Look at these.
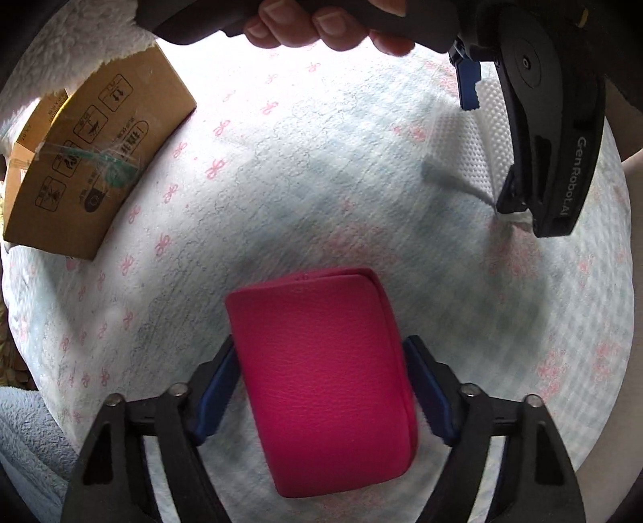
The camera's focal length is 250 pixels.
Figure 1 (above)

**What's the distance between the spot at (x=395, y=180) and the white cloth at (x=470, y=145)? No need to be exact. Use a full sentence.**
The actual distance between the spot at (x=395, y=180) and the white cloth at (x=470, y=145) is close to 7 cm.

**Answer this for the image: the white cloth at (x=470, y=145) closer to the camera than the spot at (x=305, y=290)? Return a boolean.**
False

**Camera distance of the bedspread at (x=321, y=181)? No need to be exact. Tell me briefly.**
The depth of the bedspread at (x=321, y=181) is 13 cm.

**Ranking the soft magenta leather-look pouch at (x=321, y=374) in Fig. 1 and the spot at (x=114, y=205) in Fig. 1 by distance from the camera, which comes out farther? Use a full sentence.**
As for the soft magenta leather-look pouch at (x=321, y=374) in Fig. 1 and the spot at (x=114, y=205) in Fig. 1, the farther away is the spot at (x=114, y=205) in Fig. 1.

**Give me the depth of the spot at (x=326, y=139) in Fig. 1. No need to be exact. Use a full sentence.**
Relative to the camera, the spot at (x=326, y=139) in Fig. 1 sits at a depth of 14 cm.

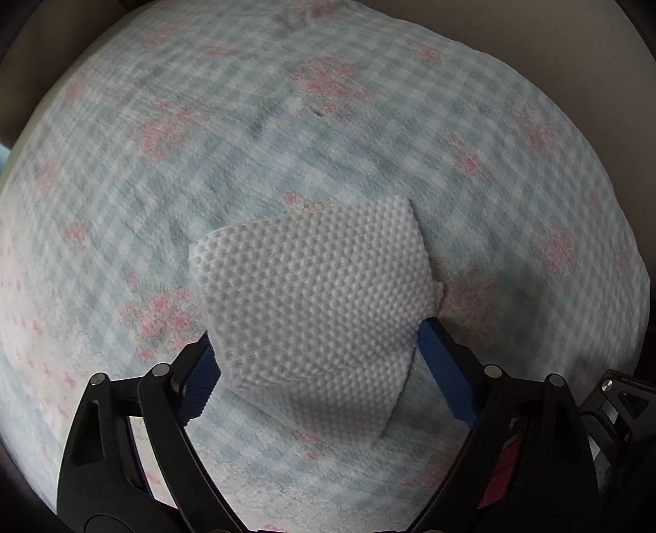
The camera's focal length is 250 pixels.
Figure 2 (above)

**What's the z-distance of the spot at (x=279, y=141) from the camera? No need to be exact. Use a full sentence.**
The spot at (x=279, y=141) lies at roughly 14 cm from the camera.

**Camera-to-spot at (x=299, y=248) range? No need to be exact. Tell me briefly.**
The camera depth at the spot at (x=299, y=248) is 11 cm.

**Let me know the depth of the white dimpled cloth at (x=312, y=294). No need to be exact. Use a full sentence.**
The white dimpled cloth at (x=312, y=294) sits 10 cm from the camera.

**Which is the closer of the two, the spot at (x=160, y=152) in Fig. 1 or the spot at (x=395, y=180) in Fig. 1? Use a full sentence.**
Between the spot at (x=160, y=152) in Fig. 1 and the spot at (x=395, y=180) in Fig. 1, the one that comes first in depth is the spot at (x=395, y=180) in Fig. 1.

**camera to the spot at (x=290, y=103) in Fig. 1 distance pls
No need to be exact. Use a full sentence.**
Measured from the camera, the spot at (x=290, y=103) in Fig. 1 is 15 cm away.

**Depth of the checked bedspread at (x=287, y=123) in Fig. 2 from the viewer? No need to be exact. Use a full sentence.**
The camera's distance to the checked bedspread at (x=287, y=123) in Fig. 2 comes out to 14 cm.

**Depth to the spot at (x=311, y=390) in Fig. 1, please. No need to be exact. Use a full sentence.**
The depth of the spot at (x=311, y=390) in Fig. 1 is 8 cm.

